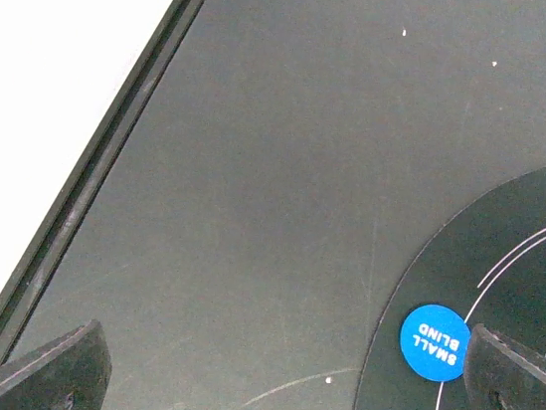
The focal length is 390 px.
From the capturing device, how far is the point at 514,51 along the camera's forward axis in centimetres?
34.8

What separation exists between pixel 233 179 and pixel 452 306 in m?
0.183

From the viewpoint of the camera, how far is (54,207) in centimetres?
32.2

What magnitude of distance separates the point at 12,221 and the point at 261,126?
20.7cm

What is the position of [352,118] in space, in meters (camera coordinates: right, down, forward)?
(0.066, -0.071, 0.322)

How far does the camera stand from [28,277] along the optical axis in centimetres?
29.5

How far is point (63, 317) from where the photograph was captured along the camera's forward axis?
0.265 metres

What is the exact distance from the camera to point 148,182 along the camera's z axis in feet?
0.990

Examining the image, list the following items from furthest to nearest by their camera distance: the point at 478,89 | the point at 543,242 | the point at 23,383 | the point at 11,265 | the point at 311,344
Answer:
the point at 478,89
the point at 11,265
the point at 543,242
the point at 311,344
the point at 23,383

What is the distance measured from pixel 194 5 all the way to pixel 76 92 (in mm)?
143

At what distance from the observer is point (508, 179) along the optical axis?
0.984 ft

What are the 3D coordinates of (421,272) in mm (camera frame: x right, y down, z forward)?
(106, 48, 273)

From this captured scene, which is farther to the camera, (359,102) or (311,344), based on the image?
(359,102)

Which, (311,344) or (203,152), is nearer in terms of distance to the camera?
(311,344)

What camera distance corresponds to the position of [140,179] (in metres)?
0.303

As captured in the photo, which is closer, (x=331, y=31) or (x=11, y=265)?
(x=11, y=265)

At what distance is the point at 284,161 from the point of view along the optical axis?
0.308m

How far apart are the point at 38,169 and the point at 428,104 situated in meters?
0.326

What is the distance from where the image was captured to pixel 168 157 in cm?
31.0

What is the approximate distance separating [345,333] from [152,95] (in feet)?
0.805

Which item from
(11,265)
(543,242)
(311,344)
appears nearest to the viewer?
(311,344)

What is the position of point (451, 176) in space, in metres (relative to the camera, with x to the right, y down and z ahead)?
(0.140, -0.022, 0.302)

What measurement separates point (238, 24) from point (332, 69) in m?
0.098
